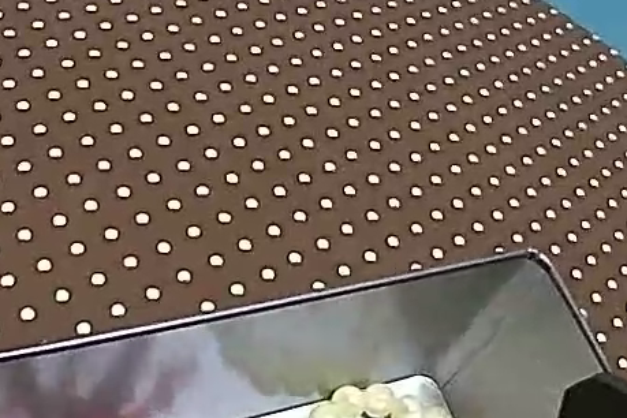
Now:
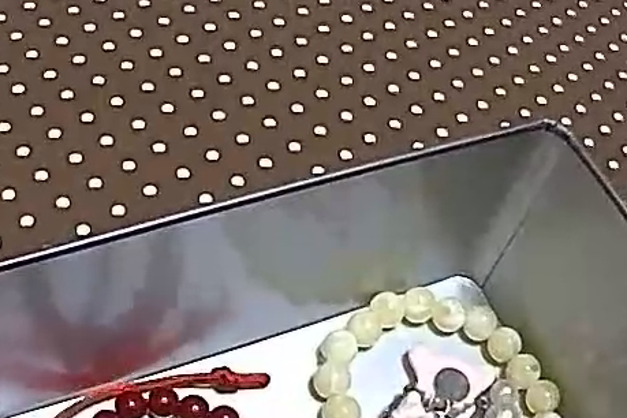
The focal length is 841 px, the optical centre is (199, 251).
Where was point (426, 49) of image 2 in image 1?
[409, 141]
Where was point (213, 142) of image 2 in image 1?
[195, 218]
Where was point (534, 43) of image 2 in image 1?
[513, 143]
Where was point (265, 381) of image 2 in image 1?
out of view
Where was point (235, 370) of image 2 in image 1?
out of view
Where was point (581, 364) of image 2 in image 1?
out of view
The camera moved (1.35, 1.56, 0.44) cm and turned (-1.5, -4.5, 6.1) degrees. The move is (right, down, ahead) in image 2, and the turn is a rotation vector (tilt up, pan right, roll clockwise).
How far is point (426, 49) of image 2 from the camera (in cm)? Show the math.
Match in image 1: (409, 141)
Lens distortion: too large to triangulate
Estimated depth ≈ 29.3 cm
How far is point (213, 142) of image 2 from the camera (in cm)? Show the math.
Match in image 1: (195, 218)
Lens distortion: small
Corrected for the turn = (195, 218) rotated by (1.5, 4.5, -6.1) degrees = (256, 193)
Disparity in y = 193 - 142 = 51 px
Pixels from centre = 193 - 251 = -58 px
Depth = (focal length * move down - pixels from centre * move ahead) / disparity = (841 * 1.56 - (-58) * 0.44) / 51 = (1311.96 - (-25.52)) / 51 = 1337.48 / 51 = 26.2 cm
